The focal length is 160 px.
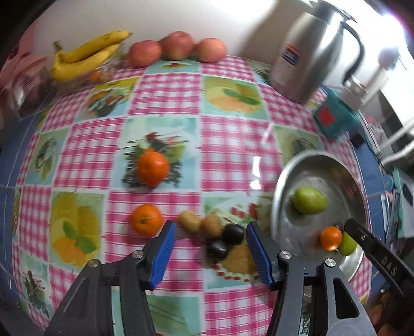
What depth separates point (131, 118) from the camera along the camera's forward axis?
0.22 metres

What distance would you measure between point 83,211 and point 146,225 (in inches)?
4.25

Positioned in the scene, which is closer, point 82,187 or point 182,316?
point 182,316

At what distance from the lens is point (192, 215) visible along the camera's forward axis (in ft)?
0.54

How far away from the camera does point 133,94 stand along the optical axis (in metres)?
0.23

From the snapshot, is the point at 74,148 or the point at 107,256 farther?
the point at 74,148

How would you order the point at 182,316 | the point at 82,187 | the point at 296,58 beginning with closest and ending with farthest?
the point at 182,316, the point at 82,187, the point at 296,58

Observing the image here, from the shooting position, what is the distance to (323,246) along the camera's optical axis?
0.18 meters

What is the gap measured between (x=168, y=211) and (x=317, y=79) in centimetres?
37.6

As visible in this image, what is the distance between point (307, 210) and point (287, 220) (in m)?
0.03

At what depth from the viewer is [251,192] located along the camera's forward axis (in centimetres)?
20.3

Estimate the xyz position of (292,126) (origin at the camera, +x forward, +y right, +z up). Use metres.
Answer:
(0.256, 0.156, 0.104)

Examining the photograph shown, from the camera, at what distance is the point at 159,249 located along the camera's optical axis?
8.2 centimetres

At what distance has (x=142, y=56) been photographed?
23.8 centimetres

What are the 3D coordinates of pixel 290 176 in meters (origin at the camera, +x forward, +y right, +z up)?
(0.194, 0.109, 0.007)

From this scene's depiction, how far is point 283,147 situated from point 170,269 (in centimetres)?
24.2

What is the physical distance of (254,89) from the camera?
0.911 feet
